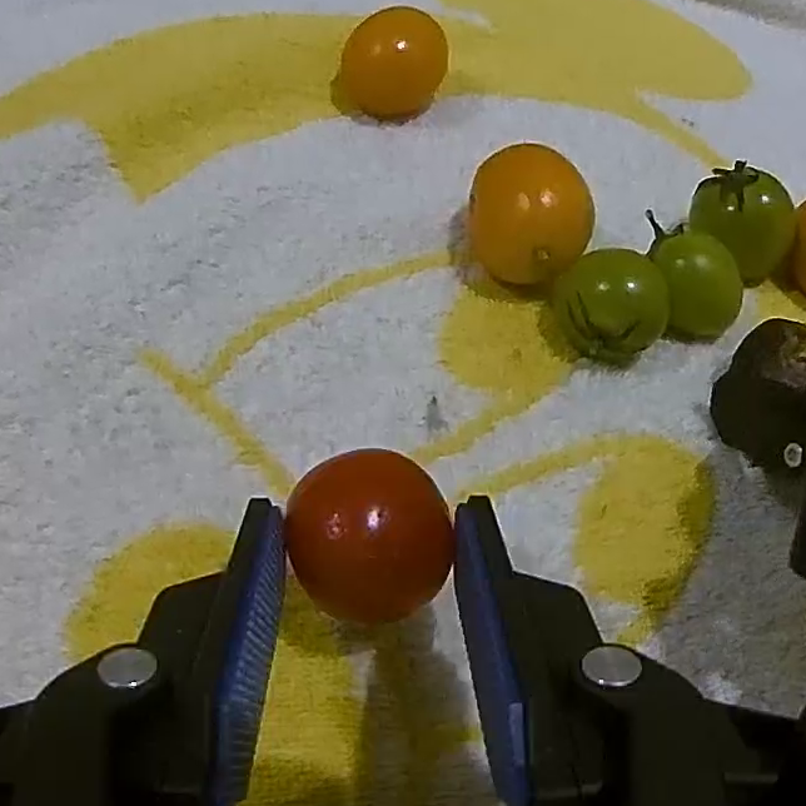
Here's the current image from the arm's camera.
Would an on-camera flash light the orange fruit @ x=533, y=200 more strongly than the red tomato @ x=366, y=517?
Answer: no
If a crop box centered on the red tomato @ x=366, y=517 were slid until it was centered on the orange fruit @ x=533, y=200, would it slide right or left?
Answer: right
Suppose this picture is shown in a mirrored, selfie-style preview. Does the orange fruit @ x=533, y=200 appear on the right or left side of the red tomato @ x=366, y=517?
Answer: left
